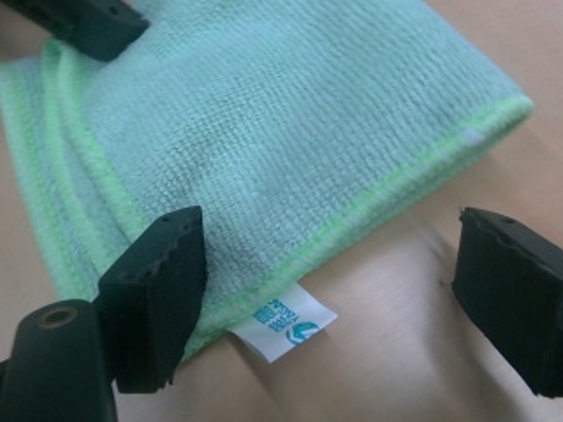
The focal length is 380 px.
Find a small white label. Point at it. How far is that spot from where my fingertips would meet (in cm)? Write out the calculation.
Where the fingertips would meet: at (328, 232), depth ≈ 11.2 cm
Small white label: at (284, 322), depth ≈ 8.6 cm
Ahead = object depth − fingertip depth = 8.6 − 11.2 = -2.6 cm
Right of the fingertips ≈ -1.2 cm
Down from the fingertips ≈ 1.9 cm
Distance = √(ahead² + right² + down²) = √((-2.6)² + (-1.2)² + 1.9²) = 3.4 cm
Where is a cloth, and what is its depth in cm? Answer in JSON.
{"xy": [284, 113], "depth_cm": 9.9}
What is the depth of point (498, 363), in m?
0.095
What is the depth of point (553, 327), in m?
0.063
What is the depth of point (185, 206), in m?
0.095
